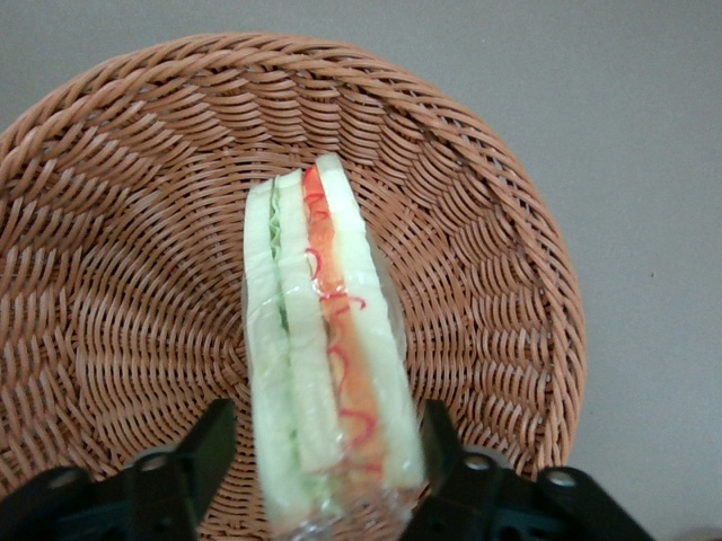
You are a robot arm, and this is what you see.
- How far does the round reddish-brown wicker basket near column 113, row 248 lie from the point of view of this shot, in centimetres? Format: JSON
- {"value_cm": 22.5}
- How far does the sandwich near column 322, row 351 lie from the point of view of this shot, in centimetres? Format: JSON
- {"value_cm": 13.5}
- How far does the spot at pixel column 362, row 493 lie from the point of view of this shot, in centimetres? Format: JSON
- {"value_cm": 12.4}
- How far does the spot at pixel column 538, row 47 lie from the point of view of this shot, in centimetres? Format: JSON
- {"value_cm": 23.9}
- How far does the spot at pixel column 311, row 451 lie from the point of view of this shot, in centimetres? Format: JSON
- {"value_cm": 12.4}
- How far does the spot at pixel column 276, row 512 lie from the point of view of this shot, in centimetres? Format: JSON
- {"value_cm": 12.1}
